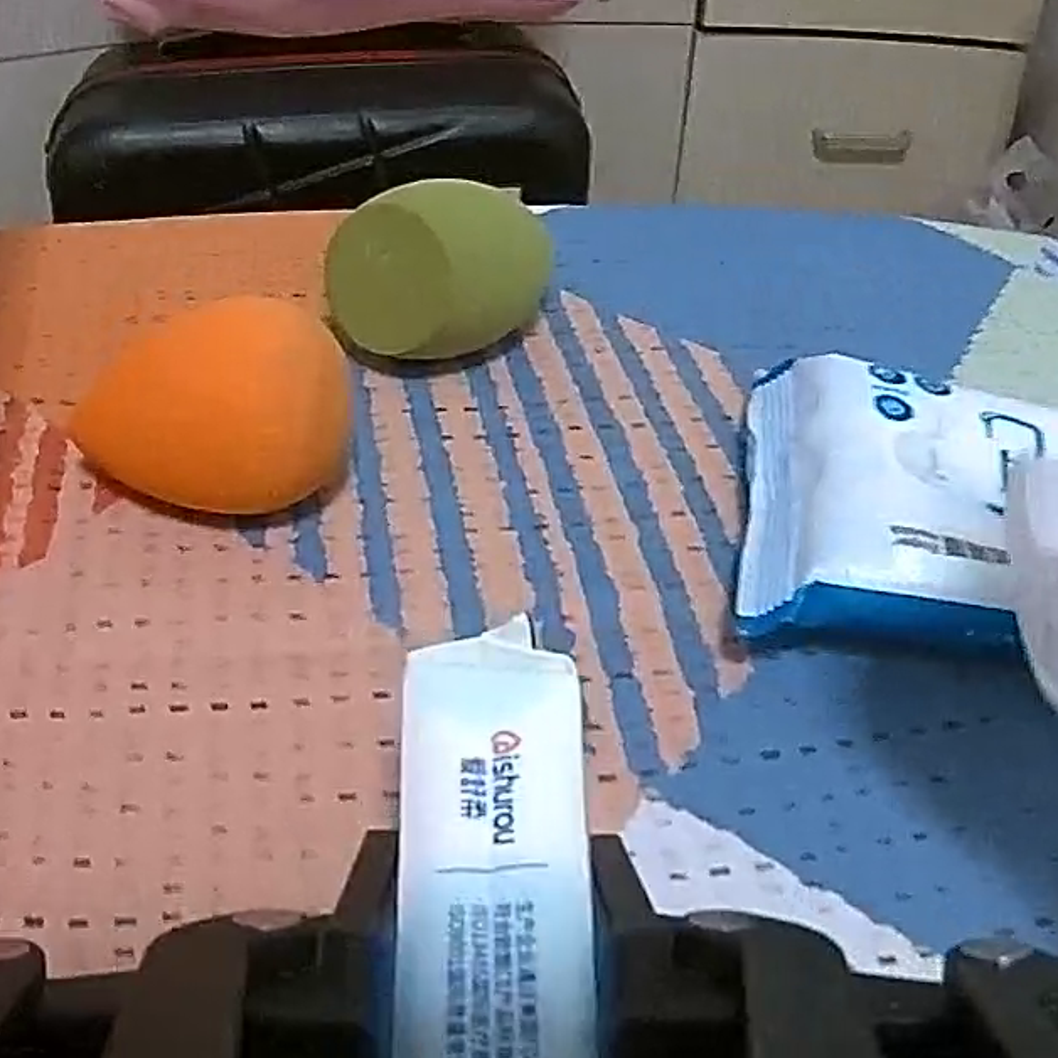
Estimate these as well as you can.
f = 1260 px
If you push the white tissue pack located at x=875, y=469 toward the centre of the photo, on which side of it are you, left or right?
Answer: right
If a robot misplaced the orange sponge located at x=229, y=408 onto the white tissue pack's location, which direction in the image fixes it, right or left?
Answer: left
